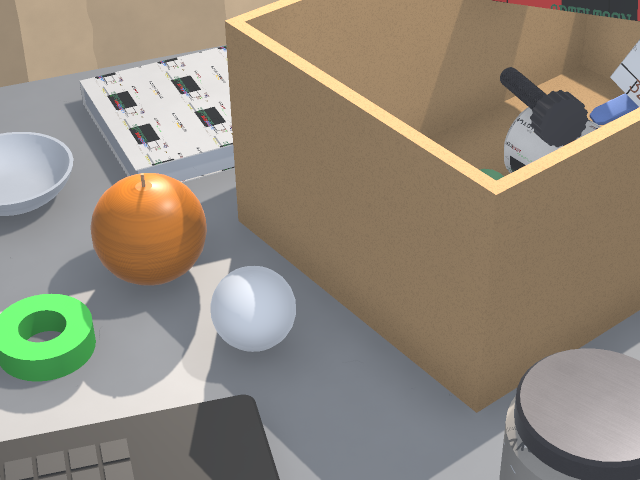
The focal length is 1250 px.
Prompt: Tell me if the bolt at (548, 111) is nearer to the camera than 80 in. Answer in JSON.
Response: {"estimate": true}

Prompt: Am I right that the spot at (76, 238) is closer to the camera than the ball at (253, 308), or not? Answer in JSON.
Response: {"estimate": false}

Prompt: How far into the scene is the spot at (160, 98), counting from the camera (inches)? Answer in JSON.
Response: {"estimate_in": 41.3}

